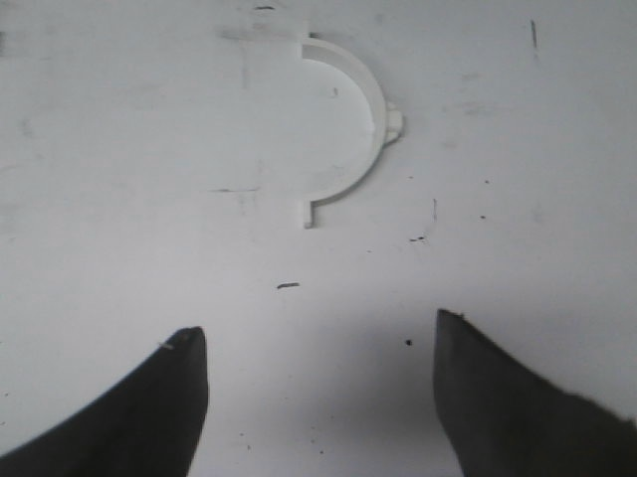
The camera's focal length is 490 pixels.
Q1. Let me know the depth of the spot at pixel (315, 241).
1: 35.0 cm
2: 16.2 cm
3: 7.5 cm
4: 3.5 cm
A1. 1

Q2. Depth of the spot at pixel (442, 191) from the viewer?
1: 36.1 cm
2: 24.8 cm
3: 52.4 cm
4: 17.1 cm
A2. 1

Q3. Work out how far the spot at pixel (389, 302) is from the spot at pixel (315, 241).
1: 20.1 cm
2: 34.7 cm
3: 11.7 cm
4: 6.8 cm
A3. 4

Q4. Distance of the spot at pixel (26, 112) from the lens?
1: 16.4 cm
2: 35.5 cm
3: 7.6 cm
4: 76.6 cm
A4. 2

